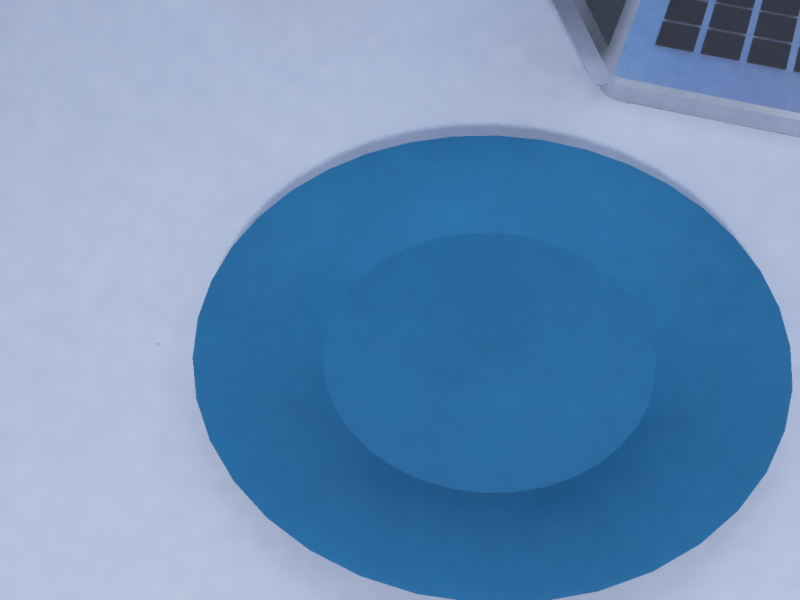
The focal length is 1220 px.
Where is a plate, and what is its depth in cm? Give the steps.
Pixel: (492, 369)
Edge pixels: (194, 368), (791, 368)
Size in pixels = 791 − 194 = 597 px
True size ≈ 19.5 cm
Depth = focal length × true size / size in pixels = 1220 × 19.5 / 597 = 39.8 cm
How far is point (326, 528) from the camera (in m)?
0.362
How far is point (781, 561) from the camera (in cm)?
36.7
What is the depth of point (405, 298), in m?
0.433
